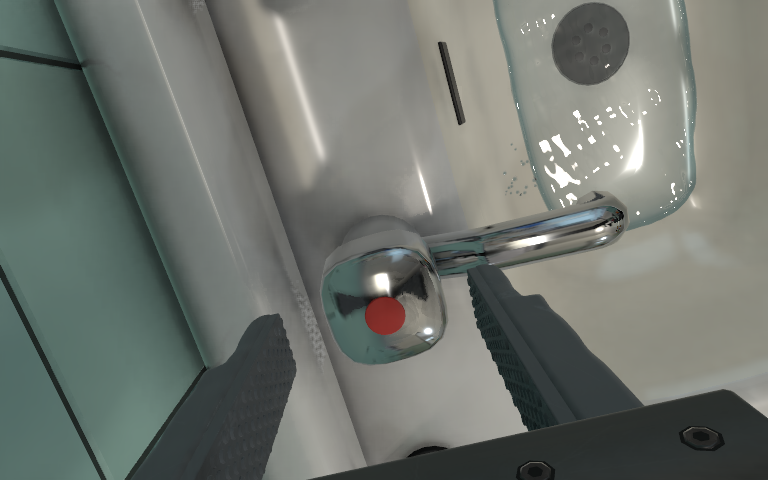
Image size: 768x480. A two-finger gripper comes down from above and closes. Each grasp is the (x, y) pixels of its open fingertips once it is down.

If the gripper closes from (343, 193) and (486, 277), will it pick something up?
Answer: No

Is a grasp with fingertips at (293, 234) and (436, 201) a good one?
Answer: No

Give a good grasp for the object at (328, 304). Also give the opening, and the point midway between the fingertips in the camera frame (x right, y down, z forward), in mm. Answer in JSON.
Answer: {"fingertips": [[307, 311], [460, 264]], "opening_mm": 72, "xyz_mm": [0, 22, 225]}

